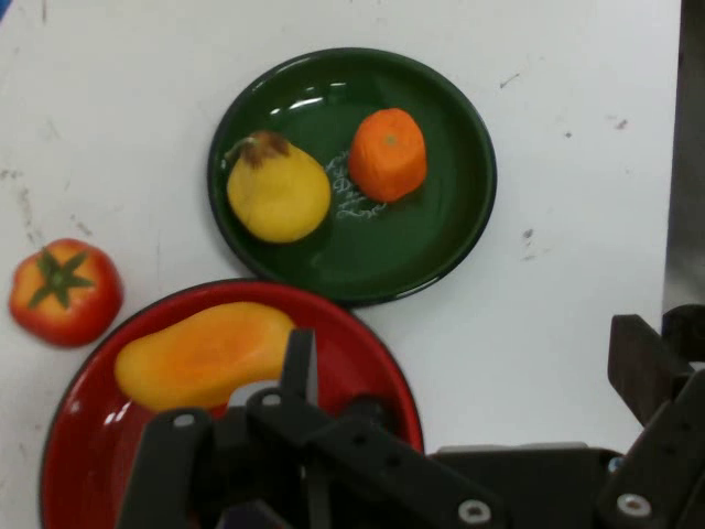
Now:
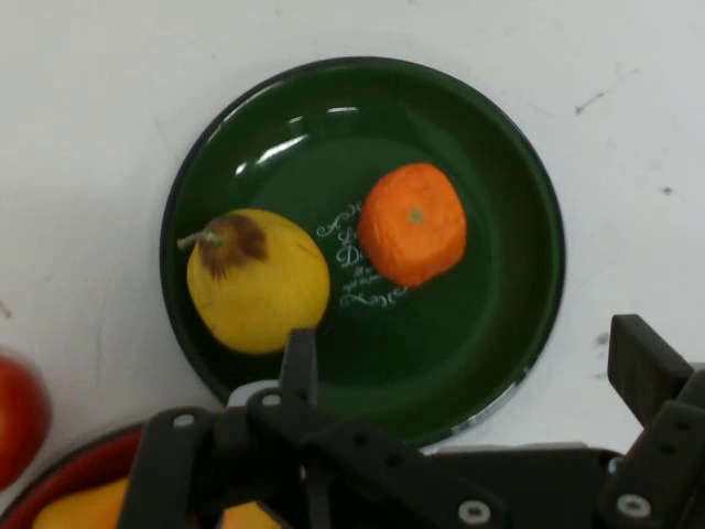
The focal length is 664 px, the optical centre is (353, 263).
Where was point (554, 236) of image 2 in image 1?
[488, 157]
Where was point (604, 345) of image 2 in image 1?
[529, 239]
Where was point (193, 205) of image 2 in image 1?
[228, 147]
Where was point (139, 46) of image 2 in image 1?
[182, 51]
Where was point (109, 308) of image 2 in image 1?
[166, 225]
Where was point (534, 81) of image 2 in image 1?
[470, 67]
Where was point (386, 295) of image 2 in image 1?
[370, 210]
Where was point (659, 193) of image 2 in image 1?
[562, 137]
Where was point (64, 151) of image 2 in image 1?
[128, 121]
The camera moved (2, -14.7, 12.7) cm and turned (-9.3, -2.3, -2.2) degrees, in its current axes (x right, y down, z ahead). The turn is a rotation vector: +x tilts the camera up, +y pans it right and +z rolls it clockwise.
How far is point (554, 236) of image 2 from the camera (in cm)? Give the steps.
Same point in image 1: (488, 157)
Lens distortion: small
Without the rotation = (488, 157) rotated by (9.3, 2.3, 2.2) degrees = (528, 47)
Shift in y = 47 − 236 = -189 px
Pixels from centre = 47 − 263 = -216 px
Depth = (focal length × move down − pixels from centre × move ahead) / shift = (664 × (-14.7) − (-216) × 12.7) / (-189) = (-9760.8 − (-2743.2)) / (-189) = -7017.6 / (-189) = 37.1 cm
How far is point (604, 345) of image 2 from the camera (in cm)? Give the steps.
Same point in image 1: (529, 239)
Lens distortion: small
Without the rotation = (529, 239) rotated by (9.3, 2.3, 2.2) degrees = (564, 136)
Shift in y = 136 − 345 = -209 px
Pixels from centre = 136 − 263 = -127 px
Depth = (focal length × move down − pixels from centre × move ahead) / shift = (664 × (-14.7) − (-127) × 12.7) / (-209) = (-9760.8 − (-1612.9)) / (-209) = -8147.9 / (-209) = 39.0 cm
